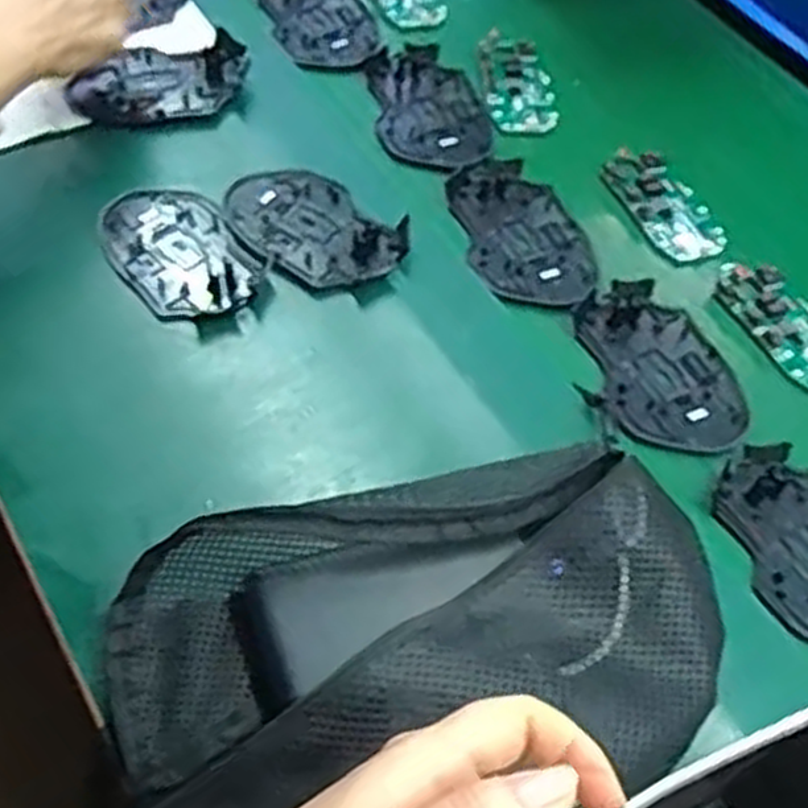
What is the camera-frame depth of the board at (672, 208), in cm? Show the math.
Edge pixels: (617, 151), (710, 260)
True span parallel to the image plane ≈ 8.9 cm
Apparent span = √((710 - 617)² + (260 - 151)²) = 143 px
Focal length ≈ 1010 px
Distance = focal length × true span / apparent span = 1010 × 8.9 / 143 = 62.9 cm
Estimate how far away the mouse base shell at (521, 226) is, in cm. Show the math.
Edge pixels: (466, 168), (572, 308)
True span parallel to the image plane ≈ 10.7 cm
Apparent span = √((572 - 466)² + (308 - 168)²) = 176 px
Distance = focal length × true span / apparent span = 1010 × 10.7 / 176 = 61.4 cm
